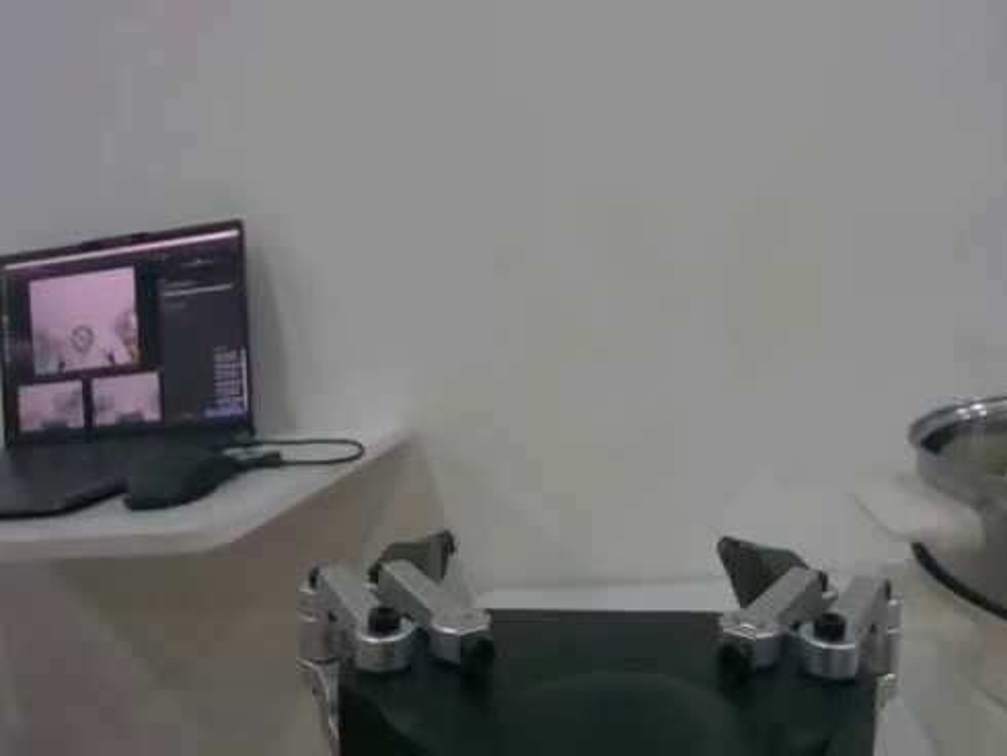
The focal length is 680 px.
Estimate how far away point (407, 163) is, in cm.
77.0
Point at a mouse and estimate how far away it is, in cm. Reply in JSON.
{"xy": [173, 475], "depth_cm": 54.9}
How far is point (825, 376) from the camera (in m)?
0.71
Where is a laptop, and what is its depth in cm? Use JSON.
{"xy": [122, 311], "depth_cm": 82.1}
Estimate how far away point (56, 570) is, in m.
0.94
